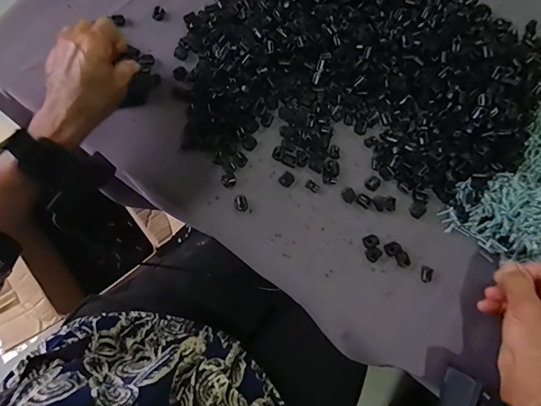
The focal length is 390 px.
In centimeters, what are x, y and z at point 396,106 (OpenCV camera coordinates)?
(14.0, -10.8, 45.1)

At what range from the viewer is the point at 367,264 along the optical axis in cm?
41.2

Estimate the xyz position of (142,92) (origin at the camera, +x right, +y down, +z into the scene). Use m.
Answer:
(-0.145, -0.125, 0.433)

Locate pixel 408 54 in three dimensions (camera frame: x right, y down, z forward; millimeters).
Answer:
(155, -168, 456)

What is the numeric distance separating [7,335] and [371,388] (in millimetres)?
751

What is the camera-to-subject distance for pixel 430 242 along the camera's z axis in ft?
1.400

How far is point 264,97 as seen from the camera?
1.429 feet

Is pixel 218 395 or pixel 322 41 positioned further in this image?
pixel 322 41

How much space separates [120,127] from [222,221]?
0.157 metres

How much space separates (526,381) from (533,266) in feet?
0.362

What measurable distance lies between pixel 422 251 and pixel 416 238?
0.015 metres

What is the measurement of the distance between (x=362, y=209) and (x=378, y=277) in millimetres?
72

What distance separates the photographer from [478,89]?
1.449ft

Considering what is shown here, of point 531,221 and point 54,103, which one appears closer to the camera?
point 54,103

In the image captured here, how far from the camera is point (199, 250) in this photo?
521 mm

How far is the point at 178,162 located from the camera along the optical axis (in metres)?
0.419

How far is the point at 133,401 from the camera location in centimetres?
25.5

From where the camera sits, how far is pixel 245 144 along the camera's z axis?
0.428 metres

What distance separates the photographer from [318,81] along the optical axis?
444mm

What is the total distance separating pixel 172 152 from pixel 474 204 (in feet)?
1.062
